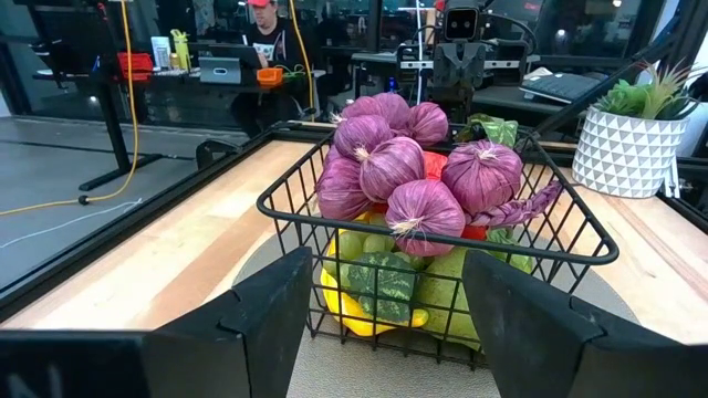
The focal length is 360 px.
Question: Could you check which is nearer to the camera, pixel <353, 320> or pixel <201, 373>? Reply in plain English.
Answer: Going with pixel <201, 373>.

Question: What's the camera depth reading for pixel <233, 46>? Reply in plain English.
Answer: About 213.1 centimeters.

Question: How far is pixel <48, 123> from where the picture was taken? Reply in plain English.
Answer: It's about 401.6 centimeters away.

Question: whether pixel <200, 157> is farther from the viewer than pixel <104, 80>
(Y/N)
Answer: N

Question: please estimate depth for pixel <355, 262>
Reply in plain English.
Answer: 25.4 centimeters.

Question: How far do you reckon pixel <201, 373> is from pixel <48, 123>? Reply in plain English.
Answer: 536.3 centimeters or so.

